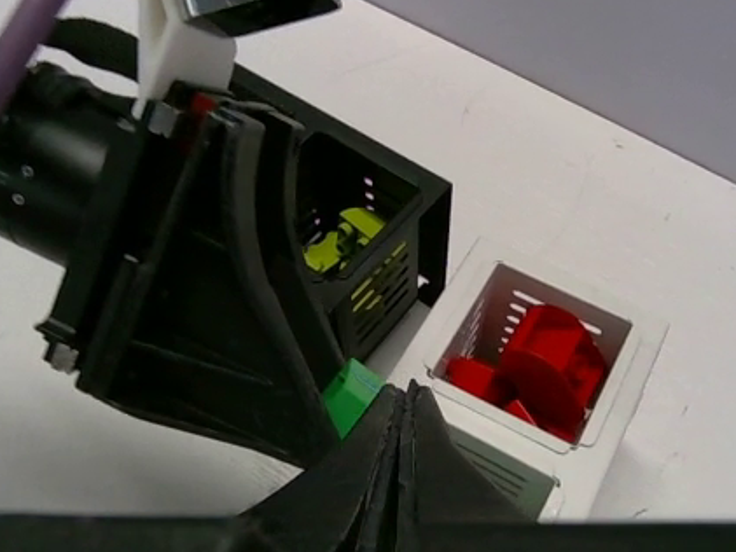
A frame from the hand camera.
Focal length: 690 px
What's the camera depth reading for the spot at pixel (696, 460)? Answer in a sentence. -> Seen from the camera, the spot at pixel (696, 460) lies at a depth of 0.412 m.
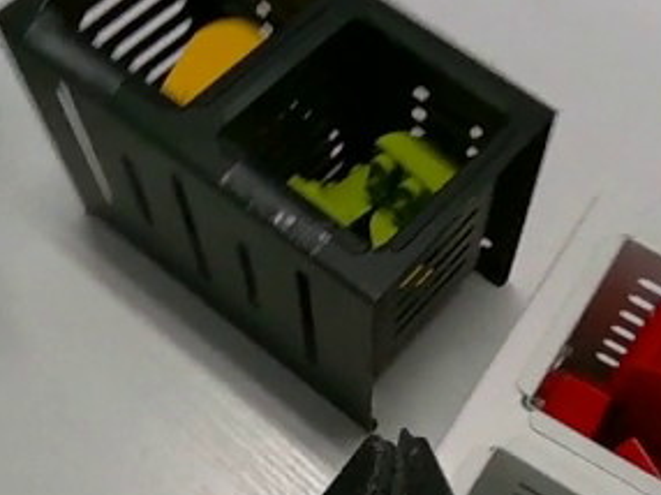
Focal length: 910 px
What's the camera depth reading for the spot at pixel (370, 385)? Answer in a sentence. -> Seen from the camera, the spot at pixel (370, 385) lies at a depth of 0.361 m.
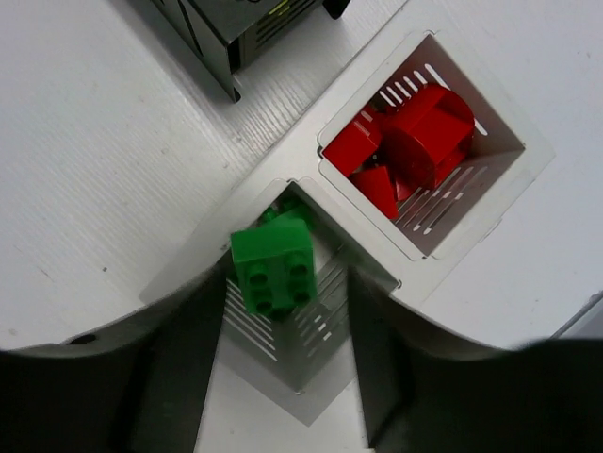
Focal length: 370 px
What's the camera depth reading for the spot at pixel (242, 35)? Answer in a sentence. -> Seen from the camera, the spot at pixel (242, 35) lies at a depth of 0.159 m.
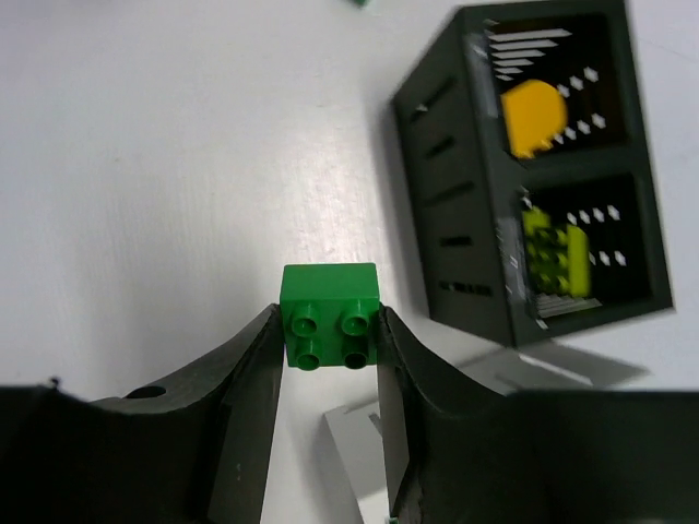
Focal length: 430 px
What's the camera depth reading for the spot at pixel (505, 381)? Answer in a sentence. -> Seen from the camera, the spot at pixel (505, 381) lies at a depth of 0.298 m.
